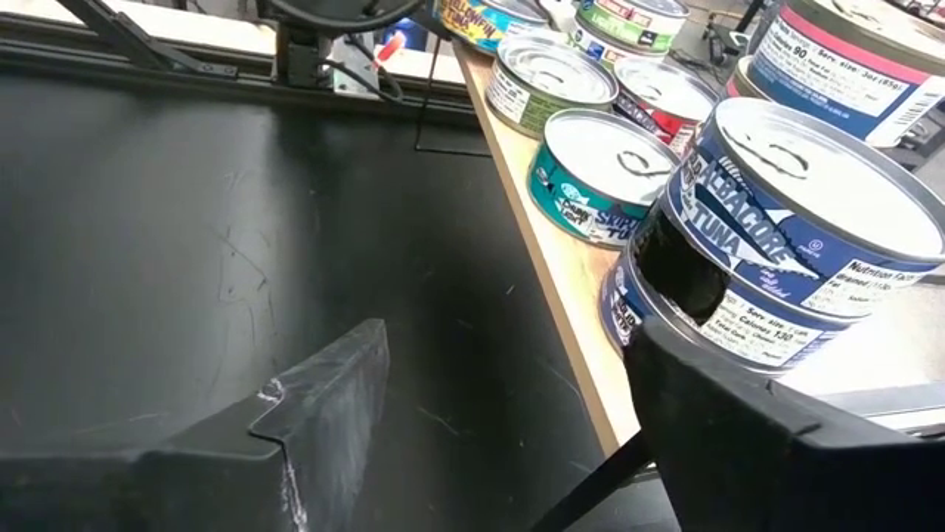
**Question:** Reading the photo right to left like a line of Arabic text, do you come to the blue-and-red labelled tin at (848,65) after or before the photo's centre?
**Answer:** before

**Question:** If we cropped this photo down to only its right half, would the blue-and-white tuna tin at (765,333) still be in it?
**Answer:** yes

